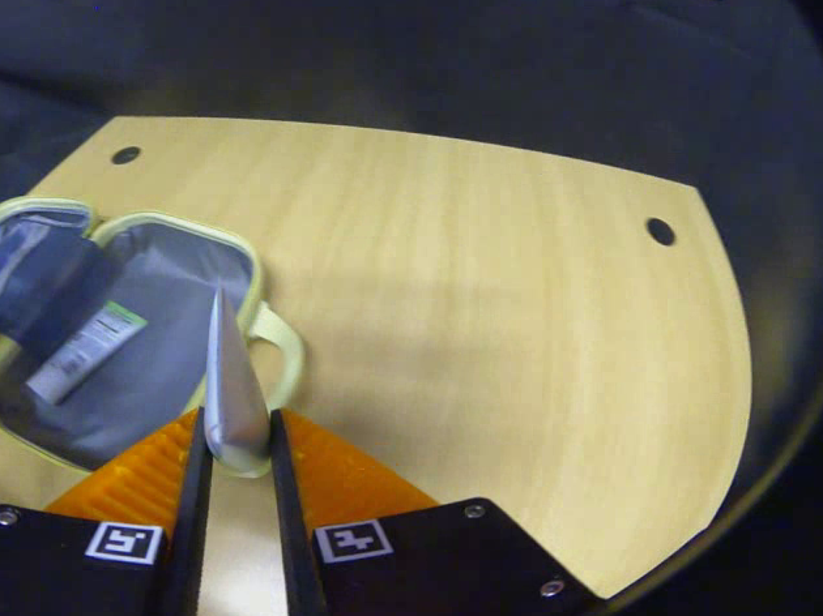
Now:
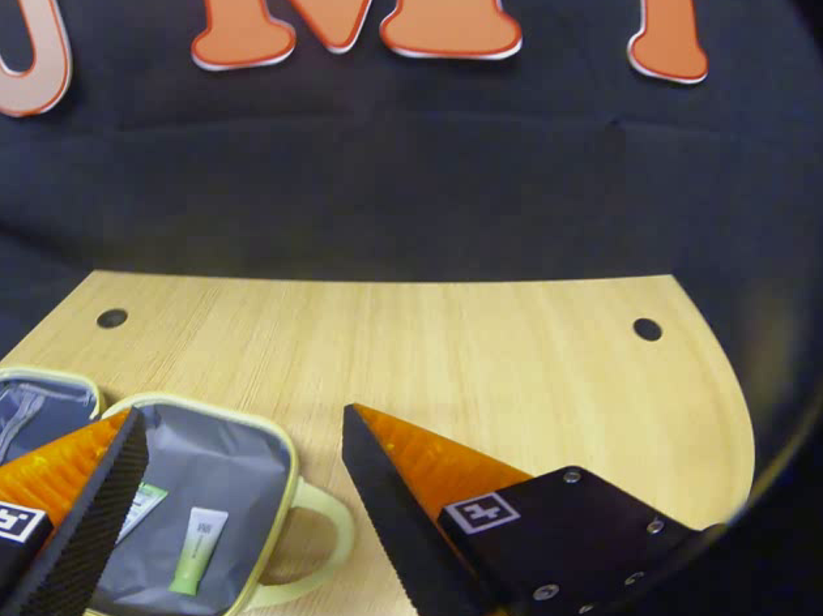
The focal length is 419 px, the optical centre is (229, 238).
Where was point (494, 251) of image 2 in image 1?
[499, 112]
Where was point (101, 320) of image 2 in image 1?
[116, 157]
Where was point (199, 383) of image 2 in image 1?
[195, 210]
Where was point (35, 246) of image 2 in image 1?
[60, 98]
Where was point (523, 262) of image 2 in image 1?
[530, 130]
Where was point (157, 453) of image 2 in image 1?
[139, 276]
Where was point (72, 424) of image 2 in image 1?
[73, 245]
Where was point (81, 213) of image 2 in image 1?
[100, 64]
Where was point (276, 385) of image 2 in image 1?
[266, 215]
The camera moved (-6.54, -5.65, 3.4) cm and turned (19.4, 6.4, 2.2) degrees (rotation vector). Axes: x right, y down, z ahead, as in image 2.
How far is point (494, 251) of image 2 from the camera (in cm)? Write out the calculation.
Match in image 1: (499, 112)
Lens distortion: too large to triangulate
Depth ≈ 49.9 cm
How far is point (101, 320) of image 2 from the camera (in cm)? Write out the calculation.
Match in image 1: (116, 157)
Lens distortion: too large to triangulate
Depth ≈ 65.7 cm
